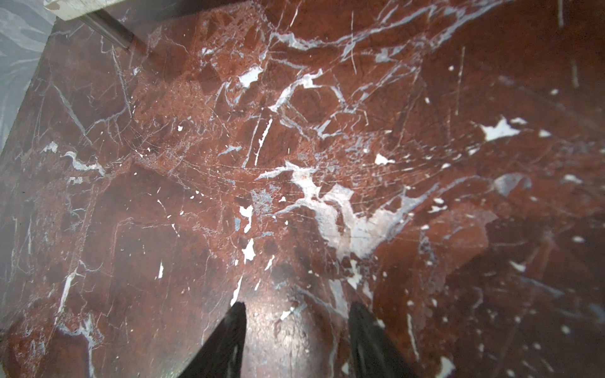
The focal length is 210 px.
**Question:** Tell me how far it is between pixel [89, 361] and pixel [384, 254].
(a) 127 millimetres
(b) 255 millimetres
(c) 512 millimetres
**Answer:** b

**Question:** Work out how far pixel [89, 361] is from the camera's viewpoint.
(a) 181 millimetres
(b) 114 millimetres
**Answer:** a

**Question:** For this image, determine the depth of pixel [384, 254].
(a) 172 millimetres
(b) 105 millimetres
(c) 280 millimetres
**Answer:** b

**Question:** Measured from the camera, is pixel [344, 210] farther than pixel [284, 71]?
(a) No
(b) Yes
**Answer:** a

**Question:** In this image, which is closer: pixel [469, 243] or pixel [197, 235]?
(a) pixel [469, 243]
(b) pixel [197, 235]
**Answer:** a

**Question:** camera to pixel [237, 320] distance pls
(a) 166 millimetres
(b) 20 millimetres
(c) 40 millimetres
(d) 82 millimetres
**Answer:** d

